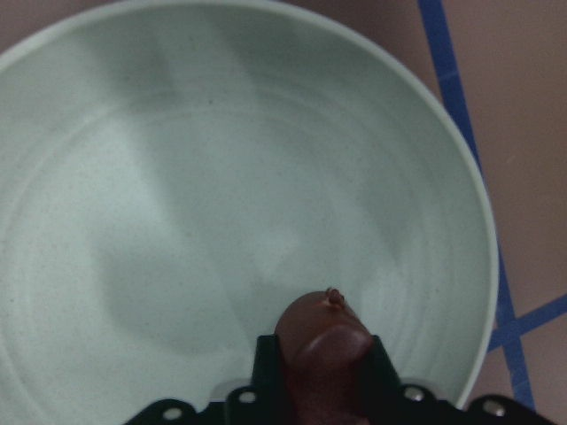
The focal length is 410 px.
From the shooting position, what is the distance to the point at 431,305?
16.9 centimetres

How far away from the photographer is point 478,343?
0.160 meters

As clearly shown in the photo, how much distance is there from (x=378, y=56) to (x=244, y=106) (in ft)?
0.156

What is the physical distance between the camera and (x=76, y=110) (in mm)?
128

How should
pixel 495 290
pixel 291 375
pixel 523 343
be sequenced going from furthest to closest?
pixel 523 343, pixel 495 290, pixel 291 375

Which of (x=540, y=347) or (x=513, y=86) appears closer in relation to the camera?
(x=513, y=86)

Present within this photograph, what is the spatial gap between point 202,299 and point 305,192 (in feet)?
0.184

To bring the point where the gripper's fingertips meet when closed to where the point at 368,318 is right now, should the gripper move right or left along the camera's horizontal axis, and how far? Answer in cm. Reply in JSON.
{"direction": "right", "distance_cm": 2.2}

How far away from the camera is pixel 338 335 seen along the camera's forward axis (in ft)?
0.442

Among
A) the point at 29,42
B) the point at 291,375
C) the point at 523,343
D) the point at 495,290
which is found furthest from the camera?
the point at 523,343

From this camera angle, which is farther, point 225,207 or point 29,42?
point 225,207

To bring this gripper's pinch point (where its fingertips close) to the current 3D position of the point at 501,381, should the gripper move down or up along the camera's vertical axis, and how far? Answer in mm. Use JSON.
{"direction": "down", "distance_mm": 24}

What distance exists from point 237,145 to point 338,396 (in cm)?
9.2

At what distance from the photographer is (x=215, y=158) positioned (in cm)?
14.6

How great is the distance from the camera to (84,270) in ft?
0.469

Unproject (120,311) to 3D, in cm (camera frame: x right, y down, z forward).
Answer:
(-6.1, 3.6, 14.9)

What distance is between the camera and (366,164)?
0.512ft

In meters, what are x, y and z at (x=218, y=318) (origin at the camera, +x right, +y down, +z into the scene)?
(-0.027, 0.041, 0.158)

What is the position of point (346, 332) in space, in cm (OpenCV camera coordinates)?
(2.0, 4.0, 13.6)

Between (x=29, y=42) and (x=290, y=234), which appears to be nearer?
(x=29, y=42)

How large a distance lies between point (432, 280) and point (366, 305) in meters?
0.029

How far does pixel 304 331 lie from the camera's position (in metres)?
0.140

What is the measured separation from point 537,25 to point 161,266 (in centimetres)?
17.8

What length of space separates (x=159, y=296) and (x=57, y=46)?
8.7cm

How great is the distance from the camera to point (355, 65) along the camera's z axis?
0.134 meters

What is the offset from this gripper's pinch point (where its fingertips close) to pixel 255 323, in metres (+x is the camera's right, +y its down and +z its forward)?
(-0.024, -0.014, 0.001)

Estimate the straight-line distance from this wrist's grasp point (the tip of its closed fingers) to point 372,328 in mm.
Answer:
28
